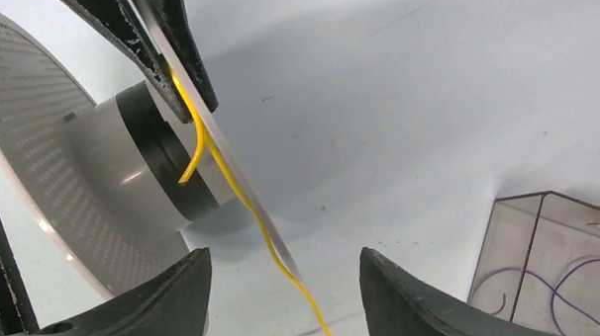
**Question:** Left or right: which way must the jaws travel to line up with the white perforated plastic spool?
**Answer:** left

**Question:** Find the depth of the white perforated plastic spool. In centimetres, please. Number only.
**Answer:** 15.1

